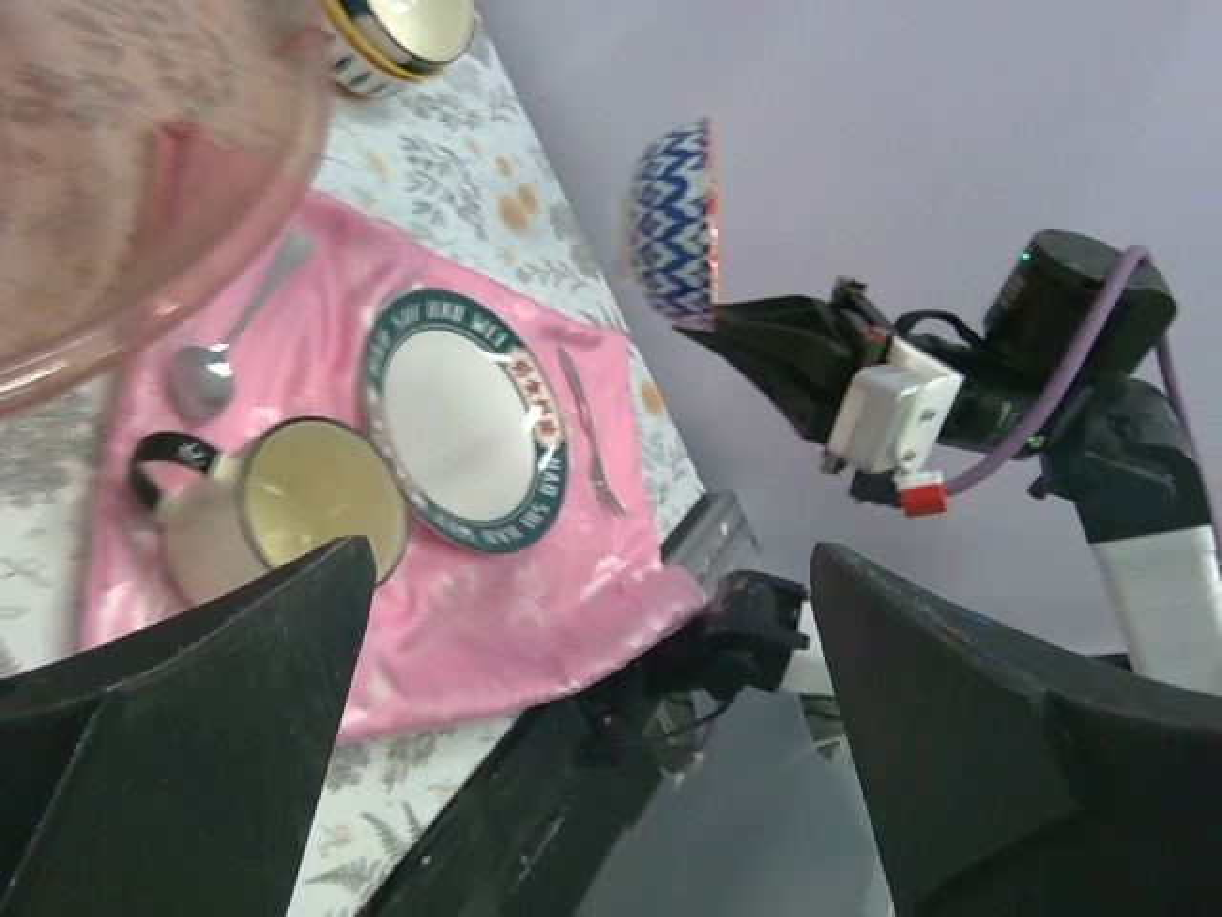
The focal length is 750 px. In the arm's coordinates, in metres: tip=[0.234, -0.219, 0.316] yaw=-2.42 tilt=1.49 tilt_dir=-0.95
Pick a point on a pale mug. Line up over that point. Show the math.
Pale mug: at (308, 486)
Spot straight below the gripper: (32, 744)
Error right in the image ≈ 0.049 m
Error up in the image ≈ 0.118 m
Image right, in the arm's axes = (cos(yaw), sin(yaw)) = (cos(-2.42), sin(-2.42)) = (-0.751, -0.661)
Image up, in the arm's axes = (-sin(yaw), cos(yaw)) = (0.661, -0.751)
Move = error right × image right + error up × image up = 0.049 × (-0.751, -0.661) + 0.118 × (0.661, -0.751) = (0.041, -0.121) m
New position = tip + move = (0.234, -0.219) + (0.041, -0.121) = (0.275, -0.340) m
Distance to move = √(0.041² + (-0.121)²) = 0.128 m
Lined up to begin with (within 0.02 m)? 0.128 ≥ 0.02, so no
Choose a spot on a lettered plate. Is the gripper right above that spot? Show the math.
Lettered plate: at (461, 402)
Spot straight below the gripper: (32, 744)
Error right in the image ≈ 0.179 m
Error up in the image ≈ 0.274 m
Image right, in the arm's axes = (cos(yaw), sin(yaw)) = (cos(-2.42), sin(-2.42)) = (-0.751, -0.661)
Image up, in the arm's axes = (-sin(yaw), cos(yaw)) = (0.661, -0.751)
Move = error right × image right + error up × image up = 0.179 × (-0.751, -0.661) + 0.274 × (0.661, -0.751) = (0.047, -0.324) m
New position = tip + move = (0.234, -0.219) + (0.047, -0.324) = (0.281, -0.543) m
Distance to move = √(0.047² + (-0.324)²) = 0.327 m
Lined up (within 0.02 m)? 0.327 ≥ 0.02, so no
